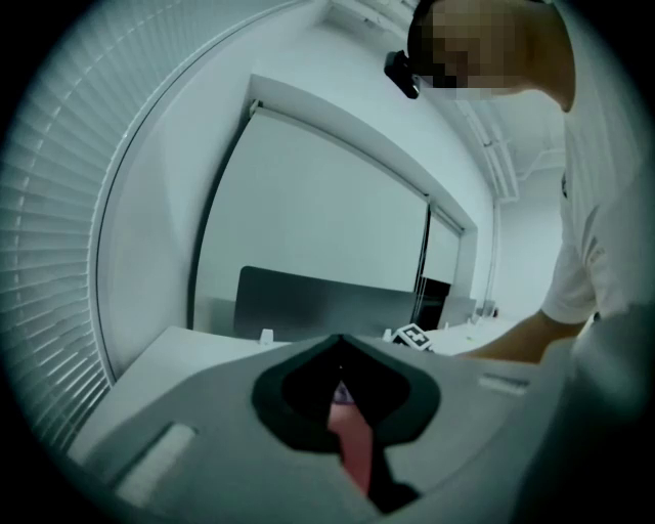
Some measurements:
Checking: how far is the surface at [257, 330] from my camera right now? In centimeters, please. Depth: 46.1 centimeters.
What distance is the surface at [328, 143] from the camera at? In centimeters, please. It's roughly 76.5 centimeters from the lens.
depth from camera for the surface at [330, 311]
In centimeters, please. I'd estimate 56.3 centimeters.
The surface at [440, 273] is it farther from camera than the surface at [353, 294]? Yes.
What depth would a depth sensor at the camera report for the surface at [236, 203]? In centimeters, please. It's about 59.8 centimeters away.
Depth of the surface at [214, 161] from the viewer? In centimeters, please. The surface at [214, 161] sits about 52.2 centimeters away.
